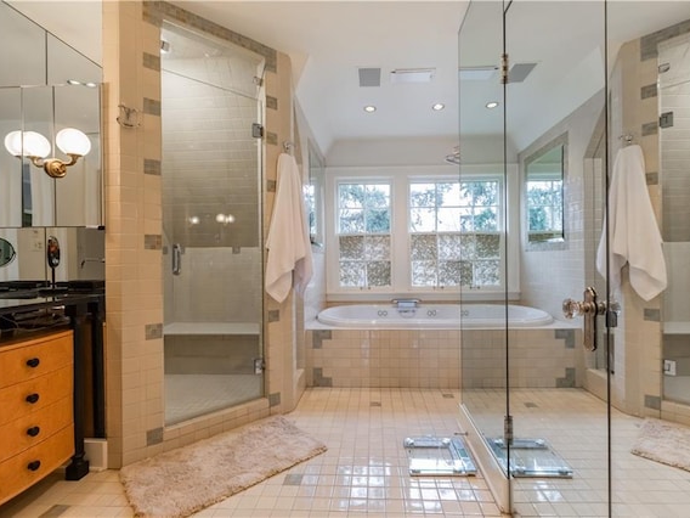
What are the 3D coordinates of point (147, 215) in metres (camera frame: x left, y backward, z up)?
(1.11, -2.09, 0.24)

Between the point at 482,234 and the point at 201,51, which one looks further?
the point at 482,234

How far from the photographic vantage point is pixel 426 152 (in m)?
4.38

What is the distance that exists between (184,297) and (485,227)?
2896 millimetres

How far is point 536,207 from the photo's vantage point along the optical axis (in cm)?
201

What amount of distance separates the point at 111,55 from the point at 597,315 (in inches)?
102

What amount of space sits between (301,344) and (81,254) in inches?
66.5

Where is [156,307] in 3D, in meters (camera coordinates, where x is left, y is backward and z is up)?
(1.08, -2.12, -0.27)

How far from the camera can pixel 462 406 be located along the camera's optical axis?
2.52 metres

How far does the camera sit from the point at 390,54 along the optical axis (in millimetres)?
2577

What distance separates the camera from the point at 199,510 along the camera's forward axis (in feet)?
5.31

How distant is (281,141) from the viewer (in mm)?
2607

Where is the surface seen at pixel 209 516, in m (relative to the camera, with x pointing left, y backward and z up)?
(0.58, -1.59, -1.11)

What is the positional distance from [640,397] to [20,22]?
3.65 m

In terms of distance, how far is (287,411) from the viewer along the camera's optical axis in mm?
2615

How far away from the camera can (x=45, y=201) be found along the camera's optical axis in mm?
2119

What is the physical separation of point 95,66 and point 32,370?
1.67 metres

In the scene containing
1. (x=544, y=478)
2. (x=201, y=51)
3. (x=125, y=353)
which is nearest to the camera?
(x=544, y=478)

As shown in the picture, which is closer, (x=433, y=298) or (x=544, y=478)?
(x=544, y=478)

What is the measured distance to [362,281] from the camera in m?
4.45

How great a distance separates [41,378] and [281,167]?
1.73 metres

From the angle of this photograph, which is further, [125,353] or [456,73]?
[456,73]

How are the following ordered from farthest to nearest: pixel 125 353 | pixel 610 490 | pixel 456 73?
pixel 456 73
pixel 125 353
pixel 610 490
